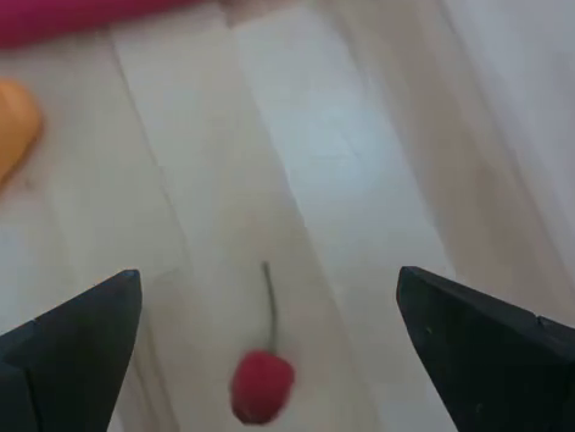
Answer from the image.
how much to move the arm left or right and up or down so it lines up with the cherry located at (261, 383)
Measure in cm. Answer in a sentence.
Answer: Pointing the fingers straight at the cherry located at (261, 383) calls for a shift of 0.2 cm to the left and 3.7 cm down.
